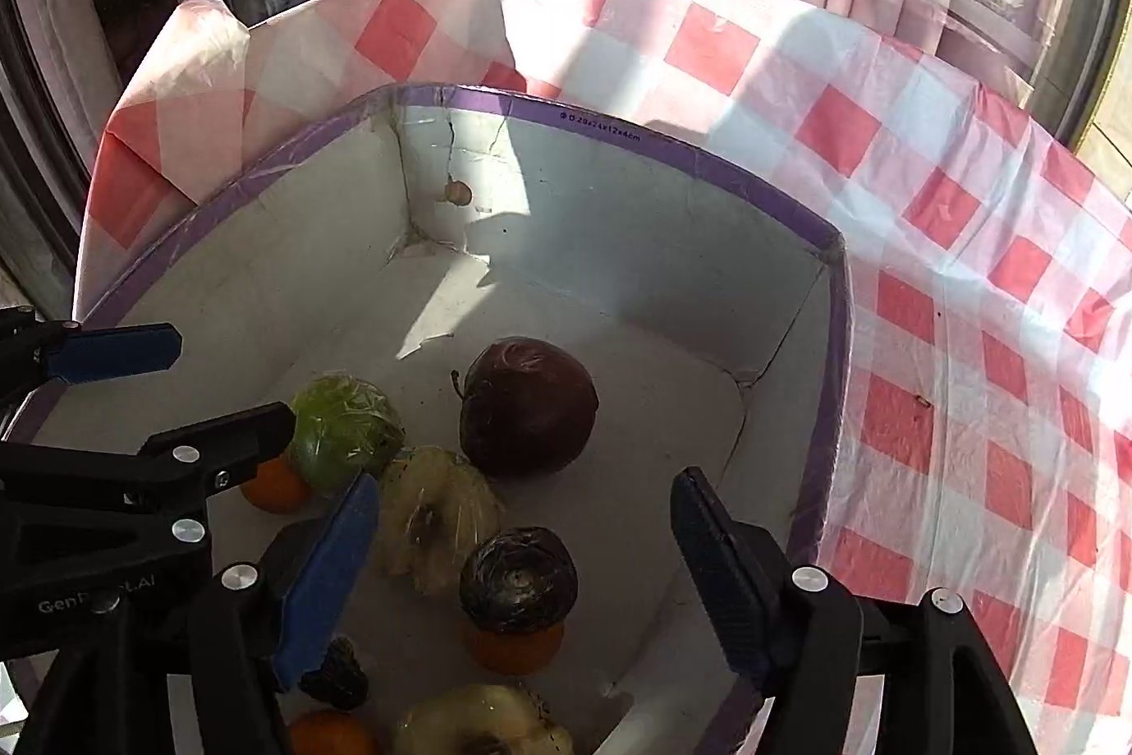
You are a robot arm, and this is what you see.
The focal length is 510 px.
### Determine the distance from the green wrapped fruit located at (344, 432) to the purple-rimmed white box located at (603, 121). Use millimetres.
In the real scene, the green wrapped fruit located at (344, 432) and the purple-rimmed white box located at (603, 121) are separated by 181 millimetres, point to point.

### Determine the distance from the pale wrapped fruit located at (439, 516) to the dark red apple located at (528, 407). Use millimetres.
In the real scene, the pale wrapped fruit located at (439, 516) and the dark red apple located at (528, 407) are separated by 57 millimetres, point to point.

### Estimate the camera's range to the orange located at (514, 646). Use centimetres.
The estimated depth of the orange located at (514, 646) from the camera is 16.7 centimetres.

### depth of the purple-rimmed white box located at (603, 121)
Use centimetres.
From where the picture was taken, the purple-rimmed white box located at (603, 121) is about 21.3 centimetres away.

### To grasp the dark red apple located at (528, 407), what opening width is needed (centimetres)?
To fit around the dark red apple located at (528, 407), the fingers should spread 5.7 centimetres.

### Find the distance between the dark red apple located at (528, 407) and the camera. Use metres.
Along the camera's viewing axis, the dark red apple located at (528, 407) is 0.198 metres out.

